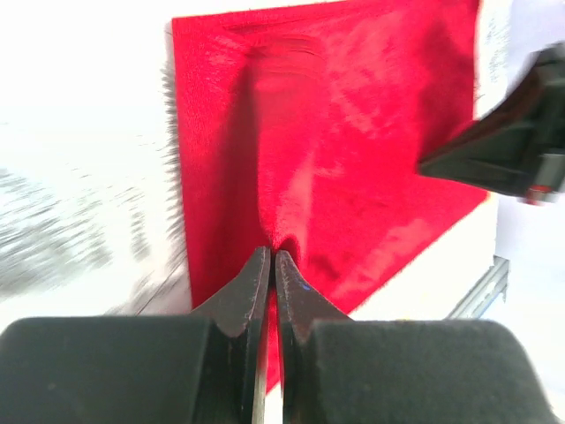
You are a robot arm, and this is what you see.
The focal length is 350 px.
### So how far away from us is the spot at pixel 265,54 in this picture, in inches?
~7.7 inches

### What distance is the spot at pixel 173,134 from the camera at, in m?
~0.178 meters

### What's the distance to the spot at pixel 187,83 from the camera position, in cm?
~17.3 centimeters

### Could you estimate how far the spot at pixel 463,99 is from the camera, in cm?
~34.8 centimeters

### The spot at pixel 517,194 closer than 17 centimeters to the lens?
No

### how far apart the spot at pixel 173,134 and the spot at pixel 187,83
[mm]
~26 millimeters

